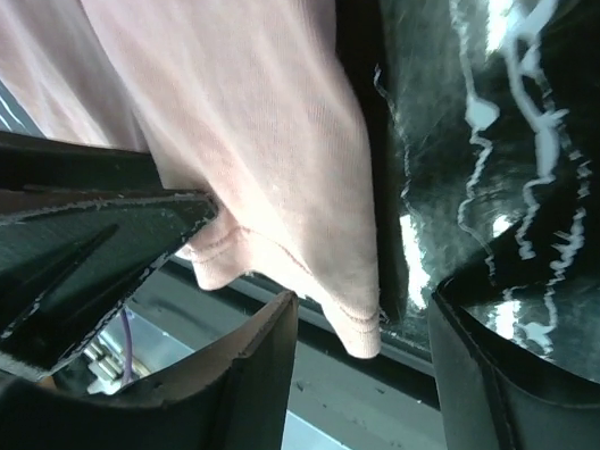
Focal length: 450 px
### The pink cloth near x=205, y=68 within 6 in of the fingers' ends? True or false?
True

